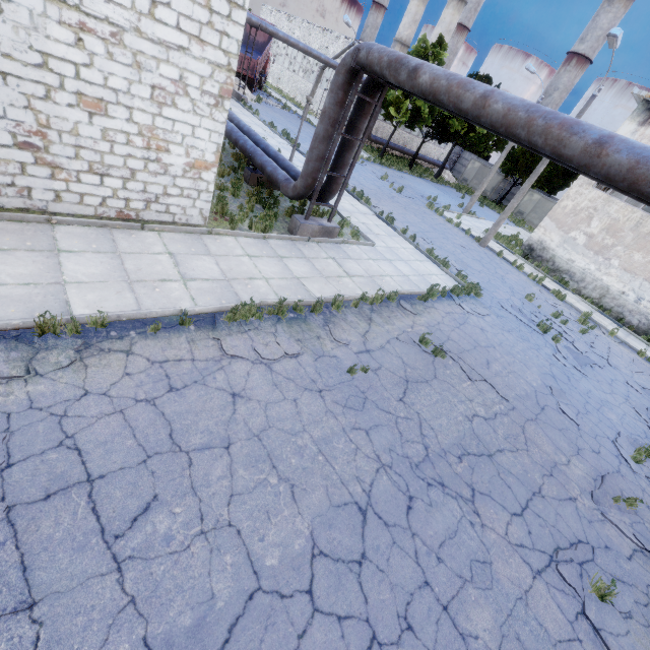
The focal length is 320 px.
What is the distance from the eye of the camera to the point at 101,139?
6.59 meters

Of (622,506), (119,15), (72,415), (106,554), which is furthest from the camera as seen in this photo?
(622,506)

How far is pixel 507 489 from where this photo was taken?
608cm

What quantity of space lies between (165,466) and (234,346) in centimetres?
239

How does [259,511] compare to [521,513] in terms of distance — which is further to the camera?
[521,513]

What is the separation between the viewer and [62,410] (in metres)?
4.14

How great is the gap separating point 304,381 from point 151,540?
326cm

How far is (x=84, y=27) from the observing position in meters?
5.47

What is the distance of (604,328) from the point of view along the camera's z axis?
56.3 feet

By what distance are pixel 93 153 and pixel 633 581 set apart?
12873 millimetres

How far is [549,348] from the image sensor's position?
40.0ft

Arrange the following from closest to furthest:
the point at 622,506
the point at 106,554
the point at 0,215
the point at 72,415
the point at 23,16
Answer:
the point at 106,554 → the point at 72,415 → the point at 23,16 → the point at 0,215 → the point at 622,506

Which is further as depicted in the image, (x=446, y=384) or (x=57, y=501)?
(x=446, y=384)

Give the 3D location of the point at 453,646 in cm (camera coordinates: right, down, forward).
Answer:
(153, 382, 387)

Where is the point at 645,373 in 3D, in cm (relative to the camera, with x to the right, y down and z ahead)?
(1420, 214, 1440)

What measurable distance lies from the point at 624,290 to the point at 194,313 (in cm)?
2408

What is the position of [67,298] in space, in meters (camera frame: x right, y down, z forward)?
(-4.33, -0.45, 5.47)

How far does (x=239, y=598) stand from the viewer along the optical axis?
344 cm

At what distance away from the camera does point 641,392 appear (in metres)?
12.4

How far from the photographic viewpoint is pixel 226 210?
9703mm

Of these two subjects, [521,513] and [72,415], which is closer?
[72,415]

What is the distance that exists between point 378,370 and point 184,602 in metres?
5.08

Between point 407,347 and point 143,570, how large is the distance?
674 centimetres
